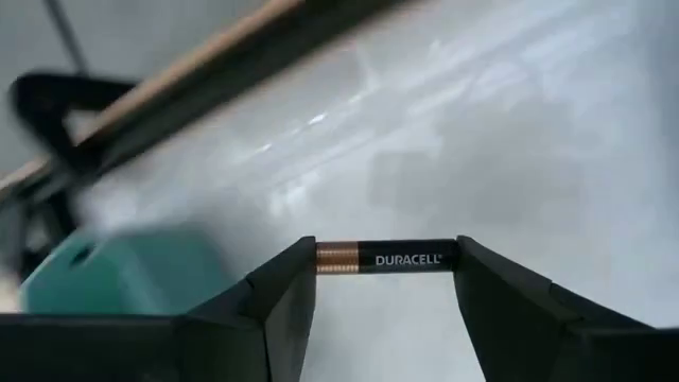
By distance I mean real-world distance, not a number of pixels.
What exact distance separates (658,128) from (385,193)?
0.12m

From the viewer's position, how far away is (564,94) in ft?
0.48

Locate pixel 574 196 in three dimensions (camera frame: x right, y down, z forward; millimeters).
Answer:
(103, 1, 151)

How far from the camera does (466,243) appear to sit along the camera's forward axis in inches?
3.88

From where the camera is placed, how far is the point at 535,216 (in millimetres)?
157

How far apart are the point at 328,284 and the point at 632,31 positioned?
0.588 ft

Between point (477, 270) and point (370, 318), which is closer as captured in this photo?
point (477, 270)

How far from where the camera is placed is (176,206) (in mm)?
218

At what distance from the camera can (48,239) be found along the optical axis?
0.25 m

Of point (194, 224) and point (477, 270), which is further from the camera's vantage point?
point (194, 224)

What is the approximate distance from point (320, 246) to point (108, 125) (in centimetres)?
18.2

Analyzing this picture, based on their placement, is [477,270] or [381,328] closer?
[477,270]

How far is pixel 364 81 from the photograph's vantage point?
0.17 meters

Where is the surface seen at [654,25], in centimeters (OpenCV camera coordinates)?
(12.2, -6.6, 13.3)

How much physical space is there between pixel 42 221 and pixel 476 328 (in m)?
0.30

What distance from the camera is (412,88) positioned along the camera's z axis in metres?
0.16

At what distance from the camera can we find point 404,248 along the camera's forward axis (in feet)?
0.33
